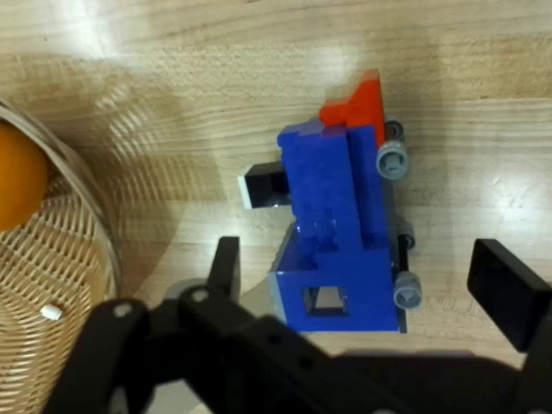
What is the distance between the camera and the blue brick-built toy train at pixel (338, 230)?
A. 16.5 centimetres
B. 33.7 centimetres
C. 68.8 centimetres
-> A
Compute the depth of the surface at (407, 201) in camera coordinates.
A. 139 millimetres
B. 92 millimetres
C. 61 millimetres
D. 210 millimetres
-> D
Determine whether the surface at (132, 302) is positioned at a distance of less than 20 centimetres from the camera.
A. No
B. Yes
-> B
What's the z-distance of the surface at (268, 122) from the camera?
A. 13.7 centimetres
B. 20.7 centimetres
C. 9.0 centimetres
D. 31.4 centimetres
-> B
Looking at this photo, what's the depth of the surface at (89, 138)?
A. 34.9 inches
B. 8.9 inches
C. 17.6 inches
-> B
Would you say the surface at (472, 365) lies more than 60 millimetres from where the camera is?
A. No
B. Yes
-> B
